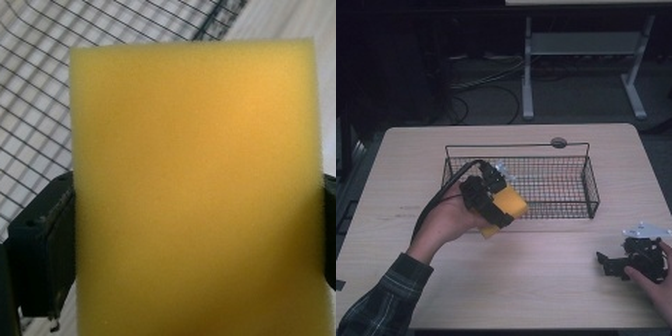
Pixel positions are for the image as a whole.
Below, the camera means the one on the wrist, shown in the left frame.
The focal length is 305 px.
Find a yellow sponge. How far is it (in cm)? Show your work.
Position in the image: (195, 189)
Endpoints: (75, 194), (321, 187)
Size in the image = √((321 - 75)² + (194 - 187)²) = 246 px
Real size ≈ 6.6 cm
Distance = focal length · real size / size in the image = 305 · 6.6 / 246 = 8.2 cm
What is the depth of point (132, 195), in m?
0.077
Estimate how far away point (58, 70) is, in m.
0.231
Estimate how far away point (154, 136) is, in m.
0.077
